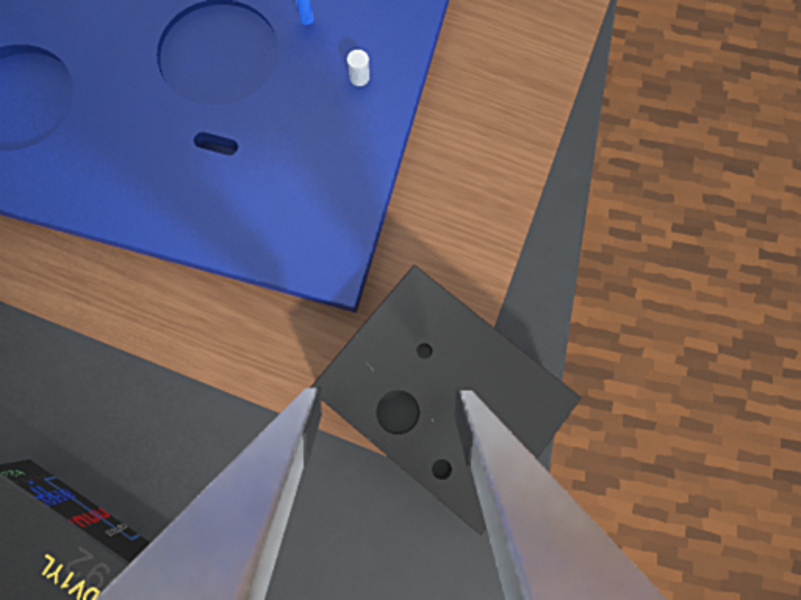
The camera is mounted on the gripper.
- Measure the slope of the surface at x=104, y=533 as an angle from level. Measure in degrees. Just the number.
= 90
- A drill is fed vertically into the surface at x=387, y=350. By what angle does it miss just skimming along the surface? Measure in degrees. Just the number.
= 90
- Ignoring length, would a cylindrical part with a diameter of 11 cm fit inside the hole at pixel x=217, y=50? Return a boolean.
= false
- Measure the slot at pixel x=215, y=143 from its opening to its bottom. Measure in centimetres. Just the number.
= 1
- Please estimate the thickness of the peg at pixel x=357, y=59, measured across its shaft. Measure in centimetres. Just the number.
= 1
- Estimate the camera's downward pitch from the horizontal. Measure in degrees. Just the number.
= 79
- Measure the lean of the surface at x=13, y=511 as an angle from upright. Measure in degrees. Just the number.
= 90
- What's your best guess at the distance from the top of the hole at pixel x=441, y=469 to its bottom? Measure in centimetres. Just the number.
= 1
